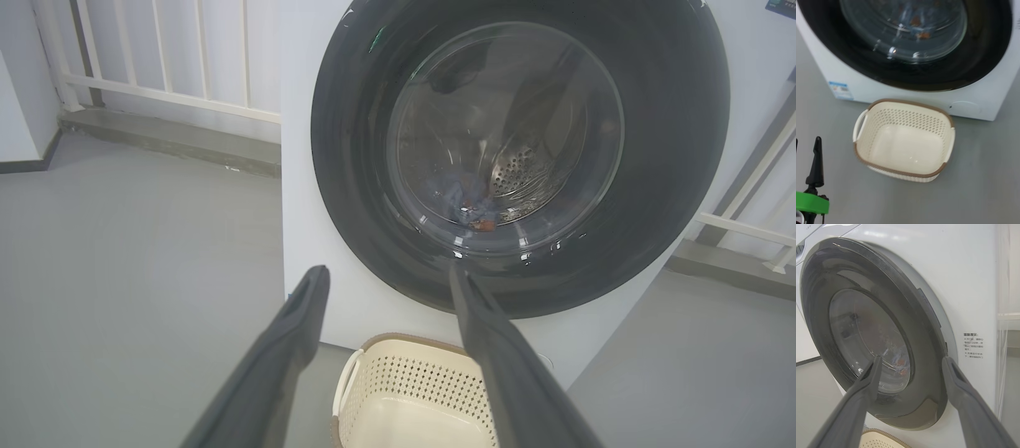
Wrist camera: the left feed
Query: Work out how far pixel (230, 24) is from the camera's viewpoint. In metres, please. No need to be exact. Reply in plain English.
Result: From where the picture was taken, pixel (230, 24) is about 1.05 metres away.
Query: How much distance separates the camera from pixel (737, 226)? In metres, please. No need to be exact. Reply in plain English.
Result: The distance between the lens and pixel (737, 226) is 1.26 metres.
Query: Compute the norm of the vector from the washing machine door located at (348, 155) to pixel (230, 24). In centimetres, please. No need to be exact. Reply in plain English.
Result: A string stretched from the washing machine door located at (348, 155) to pixel (230, 24) would measure 107 centimetres.
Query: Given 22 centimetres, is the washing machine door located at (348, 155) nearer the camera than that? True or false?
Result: False
